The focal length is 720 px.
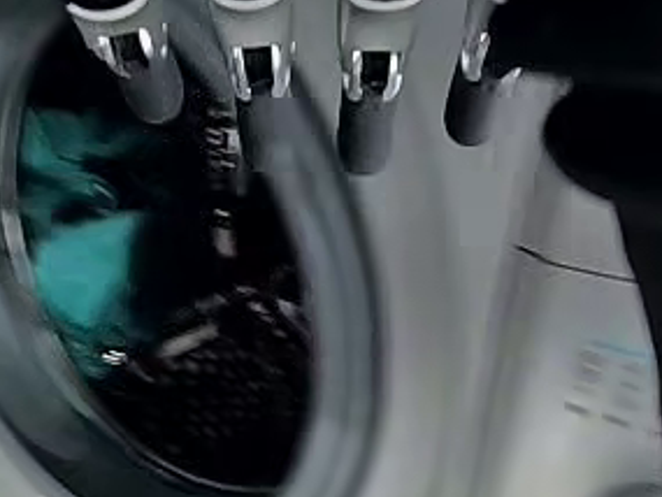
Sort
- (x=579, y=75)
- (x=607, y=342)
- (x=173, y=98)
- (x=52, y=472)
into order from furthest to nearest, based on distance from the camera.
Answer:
(x=52, y=472) → (x=607, y=342) → (x=173, y=98) → (x=579, y=75)

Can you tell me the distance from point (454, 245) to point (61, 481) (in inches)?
12.33

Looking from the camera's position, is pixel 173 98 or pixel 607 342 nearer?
pixel 173 98

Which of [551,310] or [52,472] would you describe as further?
[52,472]

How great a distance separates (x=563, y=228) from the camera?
0.779 ft

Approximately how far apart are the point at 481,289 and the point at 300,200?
7.8 centimetres

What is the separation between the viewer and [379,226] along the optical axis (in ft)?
0.88

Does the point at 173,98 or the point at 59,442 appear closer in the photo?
the point at 173,98

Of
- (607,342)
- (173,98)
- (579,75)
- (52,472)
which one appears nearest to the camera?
(579,75)

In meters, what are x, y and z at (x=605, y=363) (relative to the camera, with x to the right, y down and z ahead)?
(0.091, 0.038, 0.239)

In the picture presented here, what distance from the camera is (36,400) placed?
0.47m

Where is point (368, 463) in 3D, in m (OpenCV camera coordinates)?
(0.016, 0.090, 0.296)

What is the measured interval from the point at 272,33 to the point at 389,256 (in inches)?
5.00

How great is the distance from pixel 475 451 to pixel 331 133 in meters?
0.13

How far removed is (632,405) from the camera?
23.7 cm

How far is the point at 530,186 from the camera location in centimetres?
24.0

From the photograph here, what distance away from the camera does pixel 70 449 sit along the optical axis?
1.488ft

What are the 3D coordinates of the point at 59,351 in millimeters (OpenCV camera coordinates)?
(-180, 69, 478)

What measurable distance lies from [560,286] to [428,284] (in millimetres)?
46

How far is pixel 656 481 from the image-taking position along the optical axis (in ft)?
0.78

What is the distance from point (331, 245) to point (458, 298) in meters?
0.05

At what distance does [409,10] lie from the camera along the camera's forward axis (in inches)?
5.98

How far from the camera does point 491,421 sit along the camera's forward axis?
0.860 ft
